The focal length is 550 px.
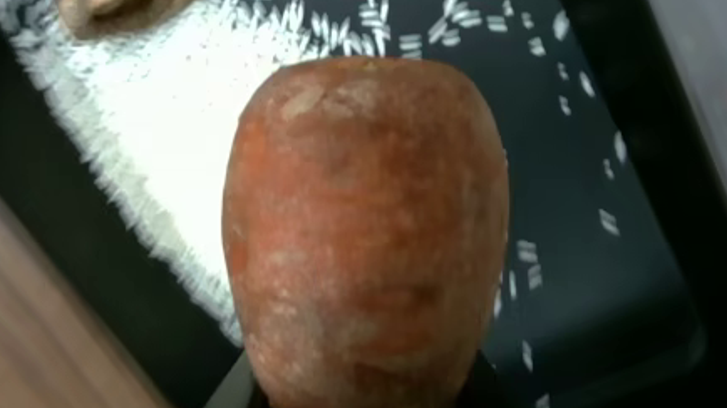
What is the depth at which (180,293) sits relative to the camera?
0.214 metres

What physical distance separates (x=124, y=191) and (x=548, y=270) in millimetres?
157

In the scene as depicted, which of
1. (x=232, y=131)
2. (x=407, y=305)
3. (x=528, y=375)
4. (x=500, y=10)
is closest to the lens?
(x=407, y=305)

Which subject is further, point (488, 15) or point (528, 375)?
point (528, 375)

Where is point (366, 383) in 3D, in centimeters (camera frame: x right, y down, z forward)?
(0.0, 2.0, 6.2)

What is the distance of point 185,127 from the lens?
0.188 metres

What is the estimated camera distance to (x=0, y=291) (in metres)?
0.229

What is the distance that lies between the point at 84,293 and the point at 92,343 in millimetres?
63

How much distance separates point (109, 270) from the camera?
19.6 cm

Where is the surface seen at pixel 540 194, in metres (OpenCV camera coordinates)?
(0.061, -0.003, 0.187)

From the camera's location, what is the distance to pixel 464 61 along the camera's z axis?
0.562 feet

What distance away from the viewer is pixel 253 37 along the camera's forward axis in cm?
17.4

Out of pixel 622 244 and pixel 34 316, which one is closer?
pixel 622 244

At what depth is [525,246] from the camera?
19.5 centimetres

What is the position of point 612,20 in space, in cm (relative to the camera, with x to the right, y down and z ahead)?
(6.9, -5.1, 14.7)

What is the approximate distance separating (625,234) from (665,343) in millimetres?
50

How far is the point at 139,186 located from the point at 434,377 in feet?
0.536

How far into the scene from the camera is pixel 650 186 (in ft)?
0.581

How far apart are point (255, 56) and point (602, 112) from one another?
0.375ft

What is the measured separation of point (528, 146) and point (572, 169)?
0.056ft

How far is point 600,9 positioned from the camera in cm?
14.8

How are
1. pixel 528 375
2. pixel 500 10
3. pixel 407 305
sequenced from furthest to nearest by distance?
pixel 528 375 → pixel 500 10 → pixel 407 305

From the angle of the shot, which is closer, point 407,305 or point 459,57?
point 407,305
